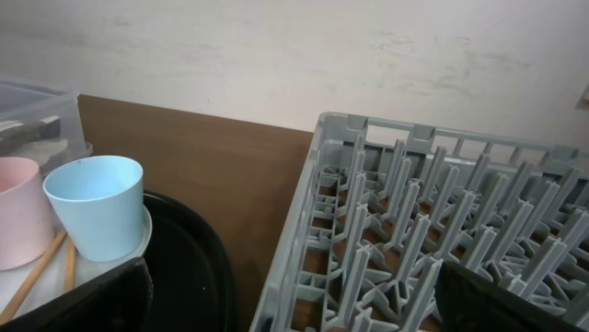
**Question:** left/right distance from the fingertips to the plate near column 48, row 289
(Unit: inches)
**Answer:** 8.6 to the left

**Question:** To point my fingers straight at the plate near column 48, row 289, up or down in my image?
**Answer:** down

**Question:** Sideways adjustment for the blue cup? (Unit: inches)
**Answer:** 7.8 to the left

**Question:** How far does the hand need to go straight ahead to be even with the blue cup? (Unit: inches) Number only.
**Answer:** 7.3

